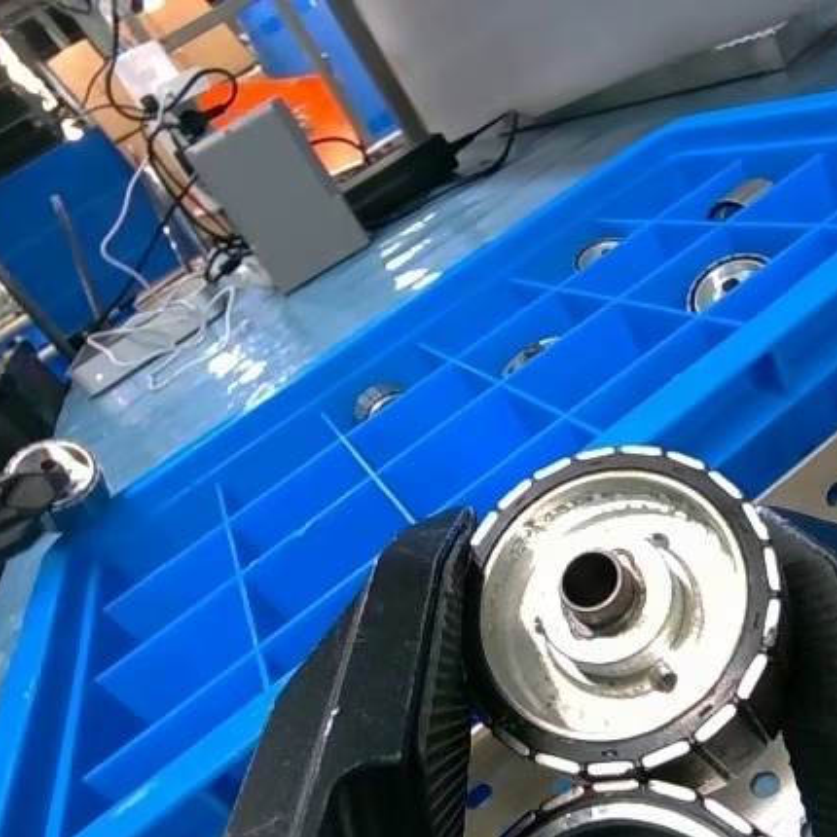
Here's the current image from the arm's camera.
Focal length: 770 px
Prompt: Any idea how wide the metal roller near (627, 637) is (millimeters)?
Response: ~32 millimeters

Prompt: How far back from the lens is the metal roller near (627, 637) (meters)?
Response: ~0.08 meters

